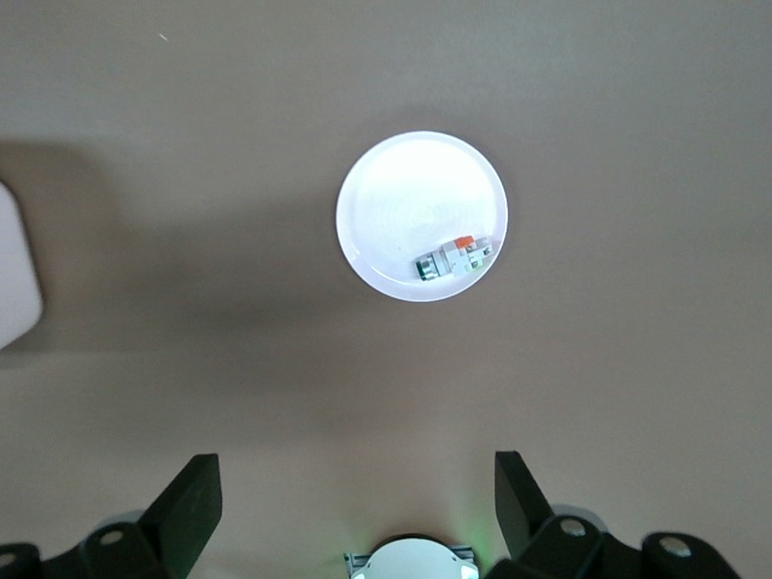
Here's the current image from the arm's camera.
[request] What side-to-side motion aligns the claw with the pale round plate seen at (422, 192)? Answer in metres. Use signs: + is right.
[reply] 0.051
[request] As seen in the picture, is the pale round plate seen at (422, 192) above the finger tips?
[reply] yes
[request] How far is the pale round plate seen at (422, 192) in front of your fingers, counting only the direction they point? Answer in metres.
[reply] 0.354
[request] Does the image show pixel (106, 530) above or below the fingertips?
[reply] below
